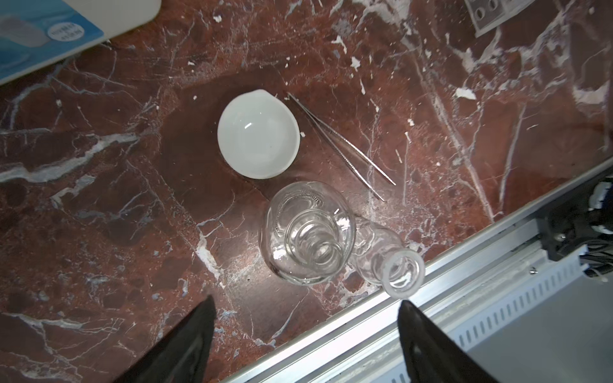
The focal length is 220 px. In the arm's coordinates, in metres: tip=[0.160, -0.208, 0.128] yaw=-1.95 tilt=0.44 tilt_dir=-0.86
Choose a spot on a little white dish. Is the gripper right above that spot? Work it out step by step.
Little white dish: pixel (258, 135)
Going straight down, the gripper lands at: (284, 258)
Error right in the image ≈ -0.016 m
Error up in the image ≈ 0.088 m
Image right, in the arm's axes = (cos(yaw), sin(yaw)) = (cos(-1.95), sin(-1.95)) = (-0.370, -0.929)
Image up, in the arm's axes = (-sin(yaw), cos(yaw)) = (0.929, -0.370)
Move = error right × image right + error up × image up = -0.016 × (-0.370, -0.929) + 0.088 × (0.929, -0.370) = (0.088, -0.018) m
Goal = tip + move = (0.160, -0.208) + (0.088, -0.018) = (0.248, -0.226) m
Length of the move = √(0.088² + (-0.018)²) = 0.090 m
Lined up (within 0.02 m)? 0.090 ≥ 0.02, so no
